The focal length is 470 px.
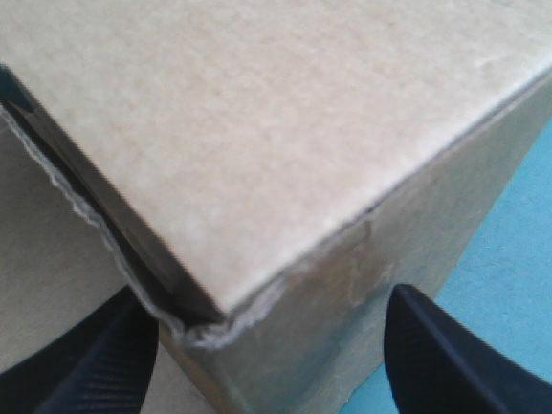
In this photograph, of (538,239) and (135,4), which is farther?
(538,239)

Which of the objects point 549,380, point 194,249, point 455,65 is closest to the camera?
point 194,249

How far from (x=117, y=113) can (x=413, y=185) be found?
0.182 feet

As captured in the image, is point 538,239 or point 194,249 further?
point 538,239

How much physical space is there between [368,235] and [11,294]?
0.250m

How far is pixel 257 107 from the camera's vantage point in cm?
8.8

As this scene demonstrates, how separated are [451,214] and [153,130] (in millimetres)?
82

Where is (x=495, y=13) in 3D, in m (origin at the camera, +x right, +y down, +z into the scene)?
(0.048, -0.042, 0.103)

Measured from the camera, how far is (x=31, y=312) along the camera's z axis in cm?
26.3

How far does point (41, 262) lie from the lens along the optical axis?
0.278 m

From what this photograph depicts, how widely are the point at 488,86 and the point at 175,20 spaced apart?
0.066 meters

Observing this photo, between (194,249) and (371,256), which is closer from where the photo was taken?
(194,249)

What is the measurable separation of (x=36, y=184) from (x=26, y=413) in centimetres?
27.3

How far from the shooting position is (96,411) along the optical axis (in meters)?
0.084

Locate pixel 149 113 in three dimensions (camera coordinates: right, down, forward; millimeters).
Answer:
(-23, -17, 86)

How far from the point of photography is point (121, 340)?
95mm

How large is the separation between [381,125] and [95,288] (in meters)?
0.226

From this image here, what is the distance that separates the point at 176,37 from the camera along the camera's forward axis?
0.326 ft

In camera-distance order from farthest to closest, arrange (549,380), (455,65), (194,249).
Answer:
(549,380)
(455,65)
(194,249)

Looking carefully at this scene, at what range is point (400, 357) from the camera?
111 millimetres

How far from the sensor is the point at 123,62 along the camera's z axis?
0.094 meters

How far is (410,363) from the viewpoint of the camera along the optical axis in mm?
105

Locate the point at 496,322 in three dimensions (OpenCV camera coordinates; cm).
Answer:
(11.0, 5.8, 24.3)
